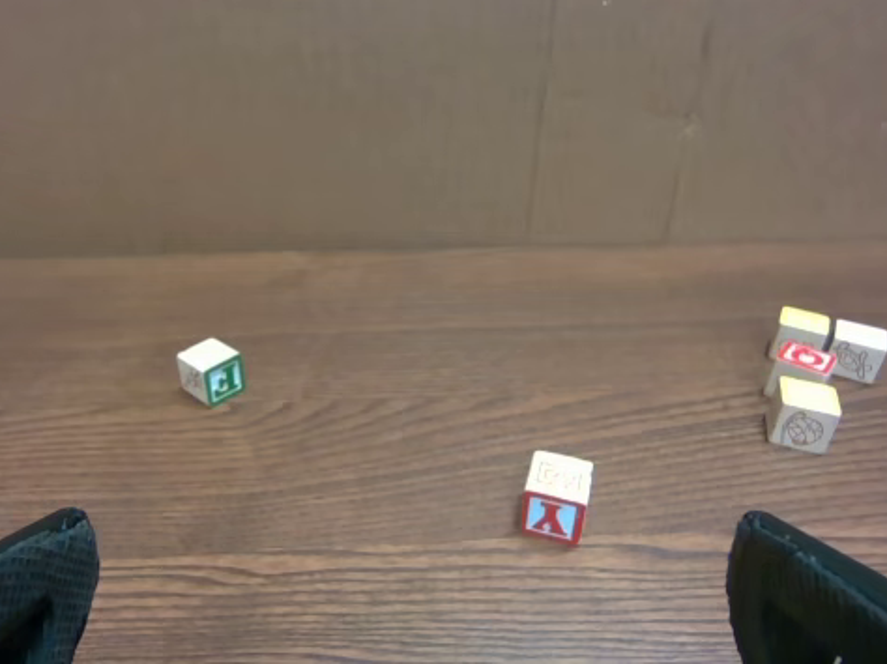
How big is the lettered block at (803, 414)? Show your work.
Actual size ≈ 4.2 cm
Endpoints: (795, 448), (812, 381)
Apparent size = √((812 - 795)² + (448 - 381)²) = 69 px
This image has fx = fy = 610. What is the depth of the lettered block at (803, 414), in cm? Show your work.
Depth = focal length · actual size / apparent size = 610 · 4.2 / 69 = 37.1 cm
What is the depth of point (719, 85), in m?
0.562
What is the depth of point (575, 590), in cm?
27.8
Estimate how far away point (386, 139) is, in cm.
57.9
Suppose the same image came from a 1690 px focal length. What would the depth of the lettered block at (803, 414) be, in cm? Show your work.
Depth = focal length · actual size / apparent size = 1690 · 4.2 / 69 = 102.9 cm
